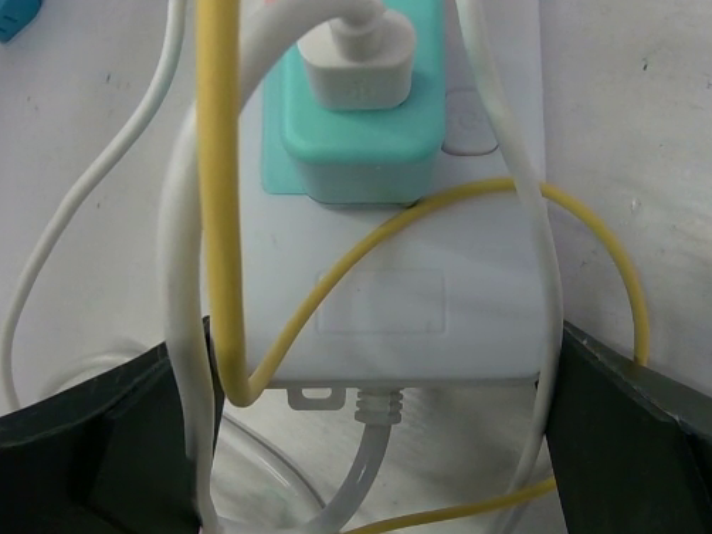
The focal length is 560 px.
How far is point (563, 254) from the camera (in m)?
0.148
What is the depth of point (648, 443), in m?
0.084
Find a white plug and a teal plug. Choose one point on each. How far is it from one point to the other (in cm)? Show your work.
White plug: pixel (359, 64), depth ≈ 7.7 cm
Teal plug: pixel (353, 156), depth ≈ 8.9 cm
Difference across the image ≈ 1.1 cm
Depth difference = 8.9 − 7.7 = 1.2 cm
Distance = √(difference across the image² + depth difference²) = √(1.1² + 1.2²) = 1.6 cm
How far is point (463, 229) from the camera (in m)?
0.120
